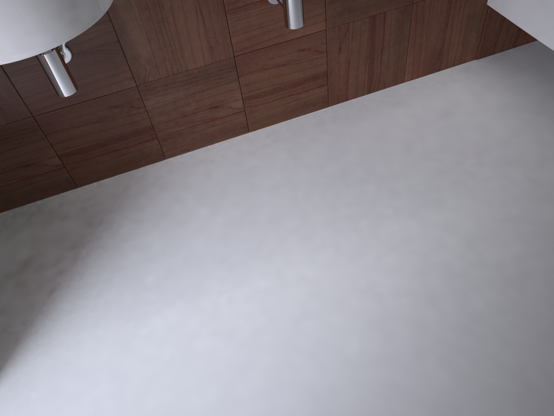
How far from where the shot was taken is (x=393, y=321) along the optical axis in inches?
48.6

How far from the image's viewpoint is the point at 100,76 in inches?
55.4

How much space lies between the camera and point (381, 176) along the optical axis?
1.56 metres

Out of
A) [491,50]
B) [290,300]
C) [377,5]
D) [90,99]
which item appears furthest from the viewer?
[491,50]

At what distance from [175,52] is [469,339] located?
1.14 meters

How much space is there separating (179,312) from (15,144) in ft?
2.41

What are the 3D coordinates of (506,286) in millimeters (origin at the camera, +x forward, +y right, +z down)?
(1264, 605, 206)

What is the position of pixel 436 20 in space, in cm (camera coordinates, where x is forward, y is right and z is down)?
(169, 56, -66)

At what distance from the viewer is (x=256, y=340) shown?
4.07 ft

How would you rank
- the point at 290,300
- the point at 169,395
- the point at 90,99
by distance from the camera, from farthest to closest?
the point at 90,99 > the point at 290,300 > the point at 169,395

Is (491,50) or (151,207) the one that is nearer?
(151,207)

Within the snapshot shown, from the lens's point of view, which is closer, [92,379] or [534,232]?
[92,379]

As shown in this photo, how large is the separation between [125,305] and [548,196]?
128 centimetres

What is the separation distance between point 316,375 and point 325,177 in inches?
25.8

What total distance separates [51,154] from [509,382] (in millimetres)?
1451

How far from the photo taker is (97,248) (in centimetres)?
149

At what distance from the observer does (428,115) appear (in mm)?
1718

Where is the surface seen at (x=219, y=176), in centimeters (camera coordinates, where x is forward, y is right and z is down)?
(163, -19, -11)

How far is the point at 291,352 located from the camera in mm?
1211

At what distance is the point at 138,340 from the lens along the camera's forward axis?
1276 mm

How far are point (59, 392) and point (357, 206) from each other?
3.17 feet

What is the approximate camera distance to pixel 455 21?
1.72 meters

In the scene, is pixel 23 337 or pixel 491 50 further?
pixel 491 50
